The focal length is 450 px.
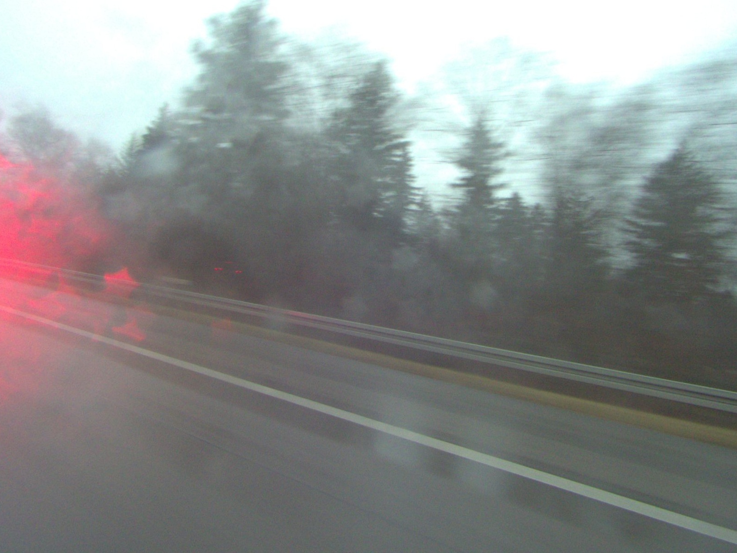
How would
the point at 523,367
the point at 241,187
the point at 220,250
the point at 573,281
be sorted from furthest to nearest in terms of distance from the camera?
the point at 220,250 > the point at 241,187 > the point at 573,281 > the point at 523,367

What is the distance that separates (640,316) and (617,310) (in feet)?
2.10

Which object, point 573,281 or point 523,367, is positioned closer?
point 523,367

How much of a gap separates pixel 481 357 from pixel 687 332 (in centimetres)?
844

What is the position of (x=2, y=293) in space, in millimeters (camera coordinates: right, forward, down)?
(-6863, 8341, 299)

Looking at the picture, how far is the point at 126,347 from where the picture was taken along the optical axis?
779 centimetres

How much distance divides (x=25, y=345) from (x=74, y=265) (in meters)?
23.3

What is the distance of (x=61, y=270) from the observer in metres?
26.0

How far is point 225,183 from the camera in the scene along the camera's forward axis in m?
19.4

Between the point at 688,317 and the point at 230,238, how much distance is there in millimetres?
17887

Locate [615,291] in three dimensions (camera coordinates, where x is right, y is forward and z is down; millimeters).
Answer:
(7073, 13202, 398)

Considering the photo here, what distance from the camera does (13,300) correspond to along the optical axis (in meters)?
7.36

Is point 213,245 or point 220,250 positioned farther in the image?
point 213,245

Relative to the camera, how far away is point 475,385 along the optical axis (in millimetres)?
8697

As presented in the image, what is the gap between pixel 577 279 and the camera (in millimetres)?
14749

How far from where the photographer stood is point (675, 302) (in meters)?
13.1

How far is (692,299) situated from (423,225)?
1282 inches

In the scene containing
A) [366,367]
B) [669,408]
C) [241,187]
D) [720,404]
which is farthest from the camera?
[241,187]

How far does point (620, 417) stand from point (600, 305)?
920cm

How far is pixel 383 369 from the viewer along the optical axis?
30.5 ft

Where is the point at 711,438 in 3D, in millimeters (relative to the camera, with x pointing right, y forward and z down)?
(5191, 6949, 2364)

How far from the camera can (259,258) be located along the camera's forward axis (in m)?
19.4

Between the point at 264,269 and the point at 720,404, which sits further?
the point at 264,269
